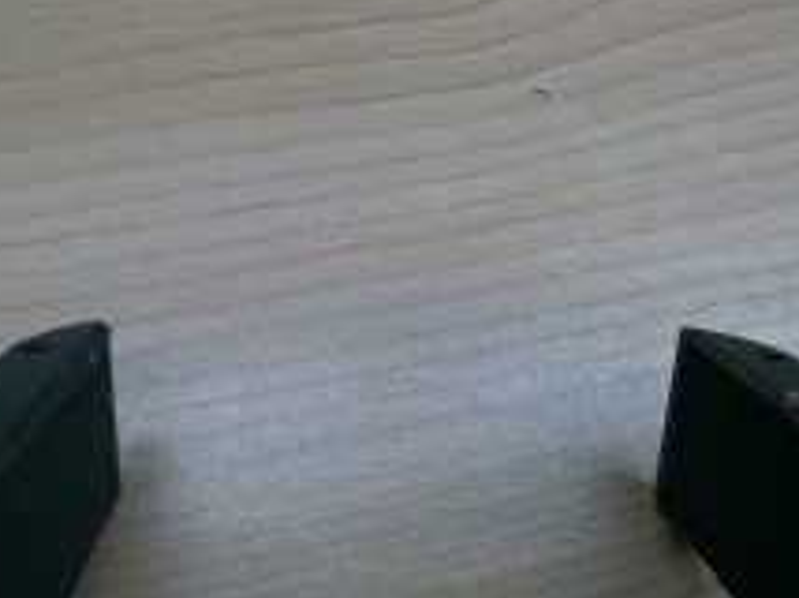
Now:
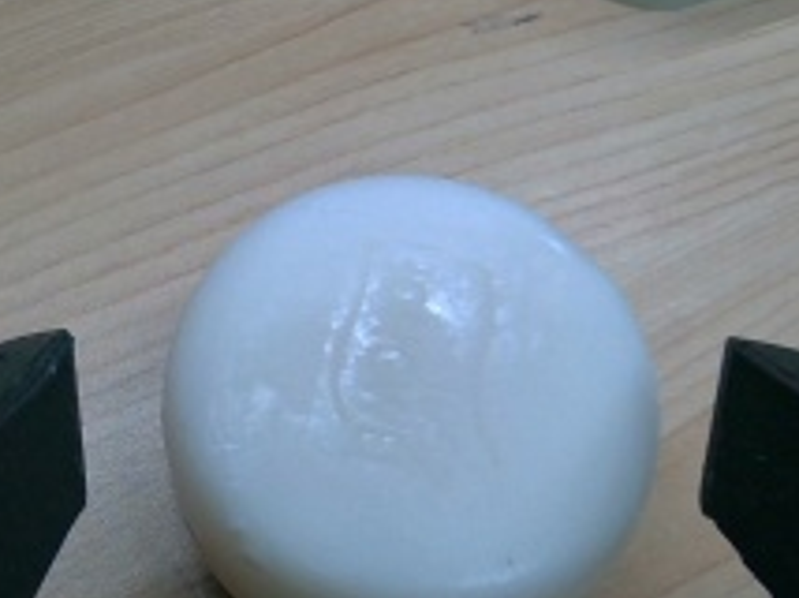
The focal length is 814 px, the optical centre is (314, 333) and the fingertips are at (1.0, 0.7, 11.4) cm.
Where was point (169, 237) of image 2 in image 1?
out of view
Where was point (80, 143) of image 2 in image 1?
[790, 26]
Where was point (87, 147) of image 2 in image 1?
[798, 31]
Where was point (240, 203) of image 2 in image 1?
out of view
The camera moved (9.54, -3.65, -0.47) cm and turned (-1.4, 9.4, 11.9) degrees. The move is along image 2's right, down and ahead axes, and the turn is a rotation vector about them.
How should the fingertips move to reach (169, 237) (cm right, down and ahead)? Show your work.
In image 1: out of view, so can't triangulate
Depth by eye ≈ 15.3 cm
Right of the camera = (x − centre x) × depth ÷ focal length = (169 − 314) × 15.3 ÷ 814 = -2.7 cm
Down from the camera = (y − centre y) × depth ÷ focal length = (237 − 333) × 15.3 ÷ 814 = -1.8 cm
Offset = (right, down, depth) − fingertips = (-2.7, -1.8, 15.3) − (1.0, 0.7, 11.4) = (-3.7, -2.5, 3.9) cm
Between the fingers? no
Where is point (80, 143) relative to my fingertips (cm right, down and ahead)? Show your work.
In image 1: (790, 26)
Lens distortion: small
With the camera's turn undone = (790, 26) rotated by (1.4, -9.4, -11.9) degrees = (561, -47)
Shift in x = 561 − 80 = 481 px
Pixels from centre = 561 − 314 = 247 px
Depth = (focal length × move right − pixels from centre × move ahead) ÷ shift = (814 × 9.54 − 247 × (-0.47)) ÷ 481 = (7765.56 − (-116.09)) ÷ 481 = 7881.65 ÷ 481 = 16.4 cm
Right of the camera = (x − centre x) × depth ÷ focal length = (80 − 314) × 16.4 ÷ 814 = -4.7 cm
Down from the camera = (y − centre y) × depth ÷ focal length = (143 − 333) × 16.4 ÷ 814 = -3.8 cm
Offset = (right, down, depth) − fingertips = (-4.7, -3.8, 16.4) − (1.0, 0.7, 11.4) = (-5.7, -4.5, 5.0) cm
Between the fingers? no
